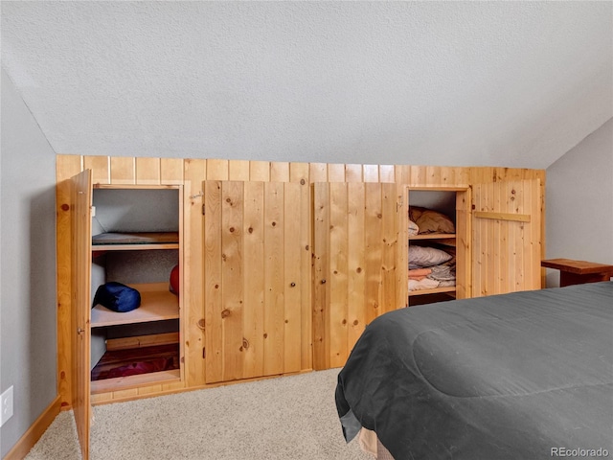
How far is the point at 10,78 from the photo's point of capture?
1.60 metres

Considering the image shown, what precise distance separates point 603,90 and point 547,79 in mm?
604

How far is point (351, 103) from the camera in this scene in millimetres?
2045

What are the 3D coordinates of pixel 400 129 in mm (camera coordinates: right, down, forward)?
(630, -668, 2316)

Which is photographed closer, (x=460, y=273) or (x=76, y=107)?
(x=76, y=107)

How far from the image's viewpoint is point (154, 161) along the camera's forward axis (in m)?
2.21

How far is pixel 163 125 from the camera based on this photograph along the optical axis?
2.00 m

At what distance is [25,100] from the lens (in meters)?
1.73

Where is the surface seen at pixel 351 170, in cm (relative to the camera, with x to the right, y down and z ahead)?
(34, -45, 261)

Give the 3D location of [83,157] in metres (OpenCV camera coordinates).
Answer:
(-1.36, -0.44, 2.12)

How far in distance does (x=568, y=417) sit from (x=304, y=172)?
6.66ft

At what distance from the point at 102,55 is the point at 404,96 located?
1572 mm

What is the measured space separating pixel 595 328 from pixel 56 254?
8.66ft

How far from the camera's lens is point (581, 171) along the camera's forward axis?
9.29 ft

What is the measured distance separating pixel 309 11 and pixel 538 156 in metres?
2.47

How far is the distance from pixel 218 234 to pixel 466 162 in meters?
2.04

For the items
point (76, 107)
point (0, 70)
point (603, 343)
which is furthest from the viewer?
point (76, 107)

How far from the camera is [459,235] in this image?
3.04m

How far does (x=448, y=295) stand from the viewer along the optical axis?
363cm

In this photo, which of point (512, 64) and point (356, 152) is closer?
point (512, 64)

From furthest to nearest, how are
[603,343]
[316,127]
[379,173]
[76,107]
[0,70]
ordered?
[379,173], [316,127], [76,107], [0,70], [603,343]

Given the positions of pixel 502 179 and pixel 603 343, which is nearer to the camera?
pixel 603 343

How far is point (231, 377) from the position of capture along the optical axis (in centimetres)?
236
